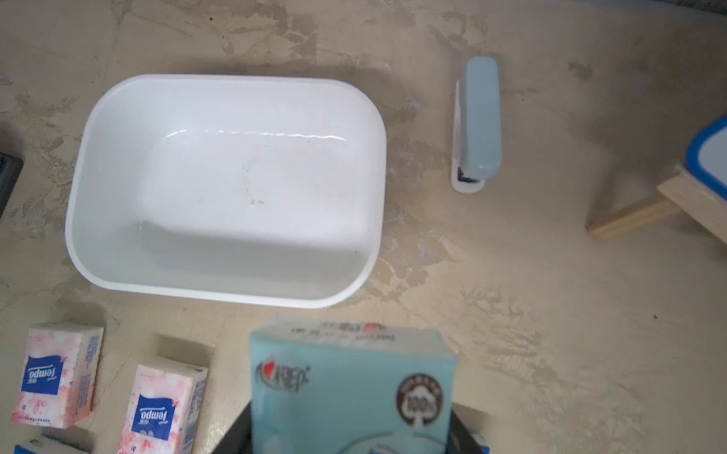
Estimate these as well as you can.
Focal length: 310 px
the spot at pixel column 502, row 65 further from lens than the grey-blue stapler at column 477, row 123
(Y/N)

Y.

